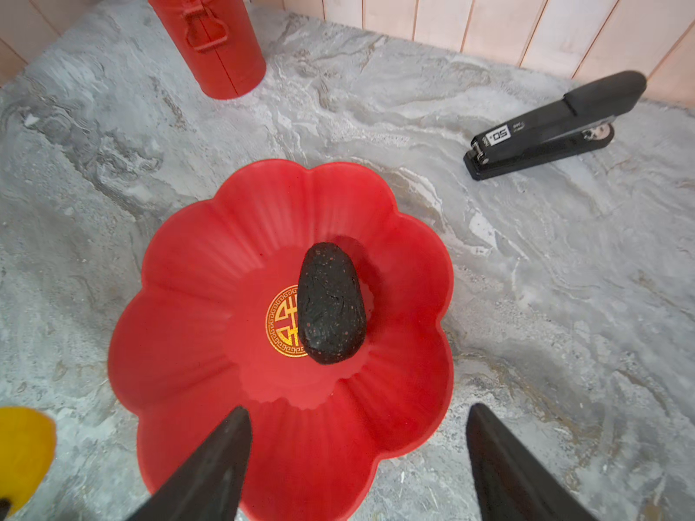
To line up sideways with the black stapler at x=554, y=126, should the gripper move to the left or to the right?
a: left
b: right
Answer: b
So in this frame, is the dark avocado-like fruit at x=331, y=311 off to the left or the right of the gripper?
a: left
b: right
Answer: a
In the wrist camera image, which vertical direction is the black stapler at x=554, y=126 from the dark avocado-like fruit at x=331, y=311? Pick down or up.
a: up
b: down
Answer: a
